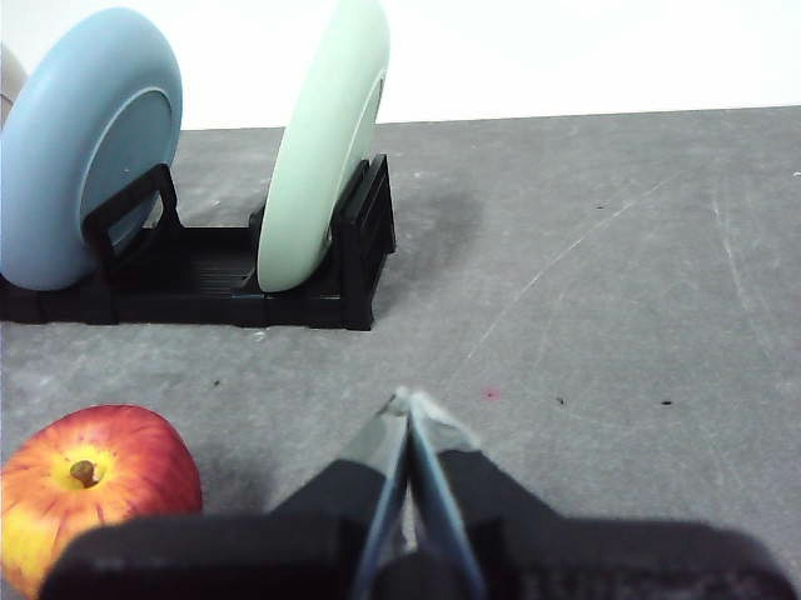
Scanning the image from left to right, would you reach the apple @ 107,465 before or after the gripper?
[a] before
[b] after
a
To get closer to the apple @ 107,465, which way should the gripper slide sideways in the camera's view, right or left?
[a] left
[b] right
a
